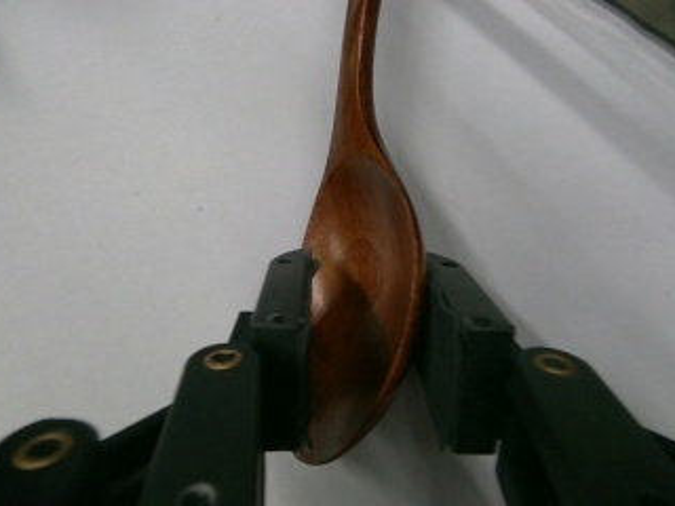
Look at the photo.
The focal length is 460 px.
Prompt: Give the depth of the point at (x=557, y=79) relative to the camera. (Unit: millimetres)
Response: I'd say 130 mm.

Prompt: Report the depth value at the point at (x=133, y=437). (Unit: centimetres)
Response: I'd estimate 6.1 cm.

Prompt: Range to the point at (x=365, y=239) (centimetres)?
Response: The camera is 9.0 cm from the point at (x=365, y=239).

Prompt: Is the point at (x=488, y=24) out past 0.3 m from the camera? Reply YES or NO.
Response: NO.

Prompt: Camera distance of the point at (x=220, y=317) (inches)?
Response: Somewhere near 4.7 in.

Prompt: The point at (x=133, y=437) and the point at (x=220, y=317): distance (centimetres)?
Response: They're about 5.9 cm apart.

